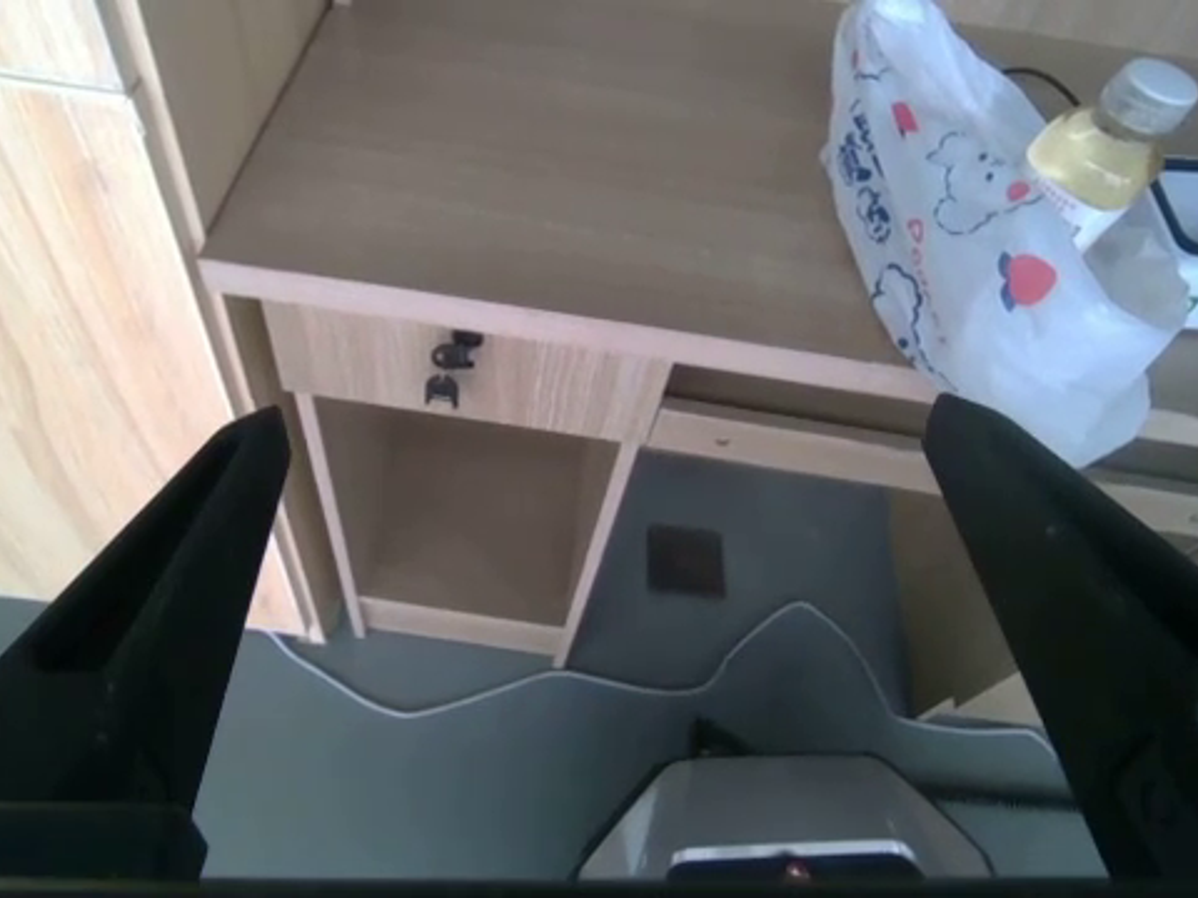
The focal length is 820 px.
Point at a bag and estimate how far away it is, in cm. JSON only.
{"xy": [1007, 323], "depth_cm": 43.2}
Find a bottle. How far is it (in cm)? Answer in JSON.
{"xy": [1094, 158], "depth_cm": 44.0}
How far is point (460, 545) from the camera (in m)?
1.072
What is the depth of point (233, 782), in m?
1.012
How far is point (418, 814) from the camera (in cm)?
101.0
